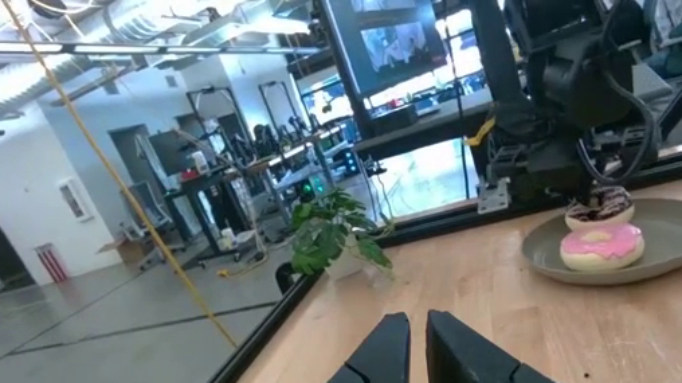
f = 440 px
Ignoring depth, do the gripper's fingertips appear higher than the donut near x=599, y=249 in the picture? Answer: No
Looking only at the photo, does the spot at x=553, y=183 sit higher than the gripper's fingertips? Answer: Yes
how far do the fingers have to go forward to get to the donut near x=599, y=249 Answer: 31.0 cm
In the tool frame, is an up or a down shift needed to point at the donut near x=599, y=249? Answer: Down
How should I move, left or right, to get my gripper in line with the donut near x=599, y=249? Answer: Right
